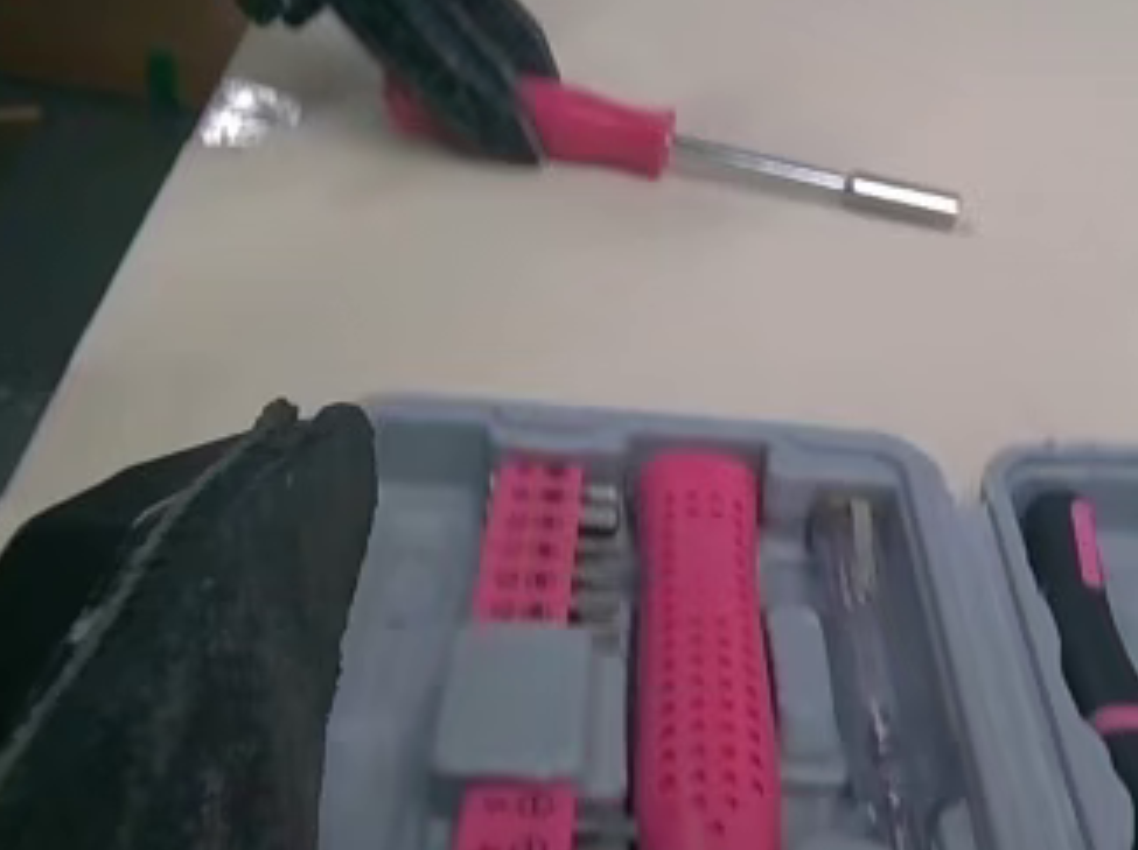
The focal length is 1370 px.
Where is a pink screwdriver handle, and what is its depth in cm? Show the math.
Location: (709, 785)
Endpoints: (639, 699), (772, 699)
Apparent size = 772 − 639 = 133 px
Physical size ≈ 2.1 cm
Distance = focal length × physical size ÷ apparent size = 1370 × 2.1 ÷ 133 = 21.6 cm
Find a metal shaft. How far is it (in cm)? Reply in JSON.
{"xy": [856, 190], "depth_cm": 41.1}
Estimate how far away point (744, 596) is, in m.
0.235
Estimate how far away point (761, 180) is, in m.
0.415
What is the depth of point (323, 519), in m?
0.090
